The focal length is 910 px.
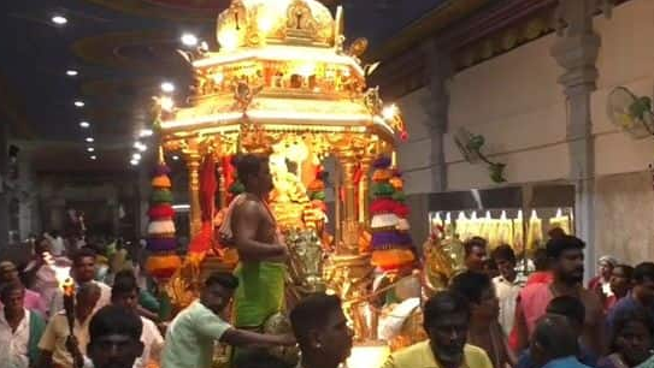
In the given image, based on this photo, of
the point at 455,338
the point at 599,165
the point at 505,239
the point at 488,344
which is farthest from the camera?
the point at 505,239

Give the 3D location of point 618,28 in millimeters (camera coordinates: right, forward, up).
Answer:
(3201, 9914, 1714)

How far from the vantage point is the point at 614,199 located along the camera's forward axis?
991 cm

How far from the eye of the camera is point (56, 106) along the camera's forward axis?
22.6 metres

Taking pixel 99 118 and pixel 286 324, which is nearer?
pixel 286 324

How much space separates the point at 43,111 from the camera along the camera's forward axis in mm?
23668

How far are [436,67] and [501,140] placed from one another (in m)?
2.42

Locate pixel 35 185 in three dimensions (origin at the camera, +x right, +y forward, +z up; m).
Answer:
(-12.58, 40.08, -0.09)

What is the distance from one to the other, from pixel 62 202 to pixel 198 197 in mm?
34447

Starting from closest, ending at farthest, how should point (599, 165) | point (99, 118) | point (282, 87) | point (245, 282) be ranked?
point (245, 282) → point (282, 87) → point (599, 165) → point (99, 118)

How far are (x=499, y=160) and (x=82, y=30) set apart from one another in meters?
6.47

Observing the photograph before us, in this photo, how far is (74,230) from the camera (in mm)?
35122

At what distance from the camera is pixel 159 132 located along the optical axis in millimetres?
7129

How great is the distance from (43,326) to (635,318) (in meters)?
4.19

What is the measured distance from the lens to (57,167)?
3981cm

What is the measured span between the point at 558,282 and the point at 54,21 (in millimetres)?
10489

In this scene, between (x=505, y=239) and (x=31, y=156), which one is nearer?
(x=505, y=239)

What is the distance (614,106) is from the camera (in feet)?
31.2

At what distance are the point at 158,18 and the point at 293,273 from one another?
807cm

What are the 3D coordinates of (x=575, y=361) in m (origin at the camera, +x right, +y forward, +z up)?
(0.87, 3.12, -0.62)

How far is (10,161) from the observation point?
26494mm

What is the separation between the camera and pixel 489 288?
4.56 metres

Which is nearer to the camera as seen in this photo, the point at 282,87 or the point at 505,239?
the point at 282,87
